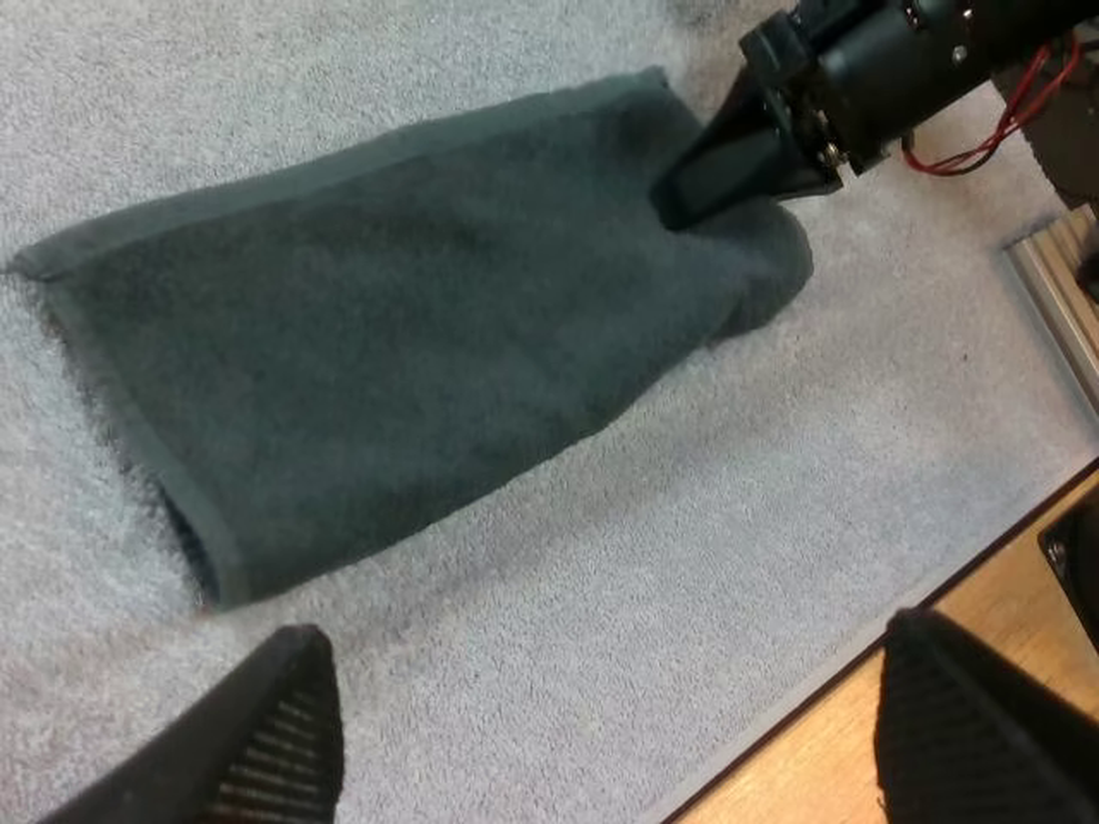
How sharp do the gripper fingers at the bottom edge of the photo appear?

Blurred and out of focus

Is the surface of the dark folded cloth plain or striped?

Plain

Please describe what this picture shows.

A dark grey-green folded cloth lies on a pale, textured surface while a black robotic gripper at the upper right touches one end of it, and the dark fingers of another gripper appear at the bottom edge.

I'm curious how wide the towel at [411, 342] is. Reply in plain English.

Around 140mm, I'd say.

